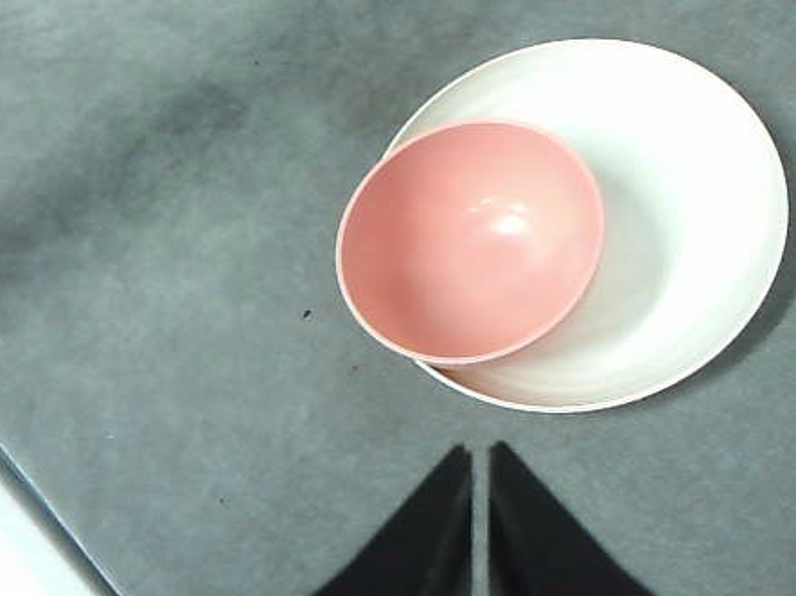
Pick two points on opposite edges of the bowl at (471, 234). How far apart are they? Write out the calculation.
Real size ≈ 11.2 cm
Edge pixels: (469, 121), (469, 363)
Apparent size = 363 - 121 = 242 px
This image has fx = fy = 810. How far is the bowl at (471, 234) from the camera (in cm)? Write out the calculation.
Distance = focal length * real size / apparent size = 810 * 11.2 / 242 = 37.5 cm
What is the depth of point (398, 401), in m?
0.389
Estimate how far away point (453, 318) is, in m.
0.389
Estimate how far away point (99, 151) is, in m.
0.503
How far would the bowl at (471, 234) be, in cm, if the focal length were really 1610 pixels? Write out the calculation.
Distance = focal length * real size / apparent size = 1610 * 11.2 / 242 = 74.5 cm
